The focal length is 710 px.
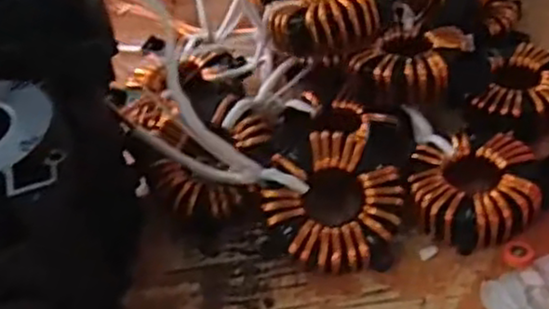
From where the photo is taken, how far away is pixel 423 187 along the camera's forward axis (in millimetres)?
602

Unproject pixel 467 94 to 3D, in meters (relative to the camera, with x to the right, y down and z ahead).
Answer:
(0.194, -0.060, 0.690)

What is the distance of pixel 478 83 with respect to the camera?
68.1 cm

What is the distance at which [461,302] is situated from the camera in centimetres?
54.9

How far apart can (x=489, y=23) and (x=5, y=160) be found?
1.821ft

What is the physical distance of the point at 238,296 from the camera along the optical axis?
59.4 cm

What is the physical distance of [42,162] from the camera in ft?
1.411

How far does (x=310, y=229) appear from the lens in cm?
56.7

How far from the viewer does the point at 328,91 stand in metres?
0.764

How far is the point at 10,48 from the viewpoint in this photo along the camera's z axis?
0.525 metres

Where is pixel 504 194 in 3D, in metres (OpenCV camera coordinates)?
(0.196, 0.034, 0.580)

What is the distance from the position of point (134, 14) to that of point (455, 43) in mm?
470

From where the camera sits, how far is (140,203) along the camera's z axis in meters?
0.682

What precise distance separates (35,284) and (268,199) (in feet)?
0.662

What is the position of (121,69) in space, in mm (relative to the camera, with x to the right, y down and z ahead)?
(-167, -94, 828)
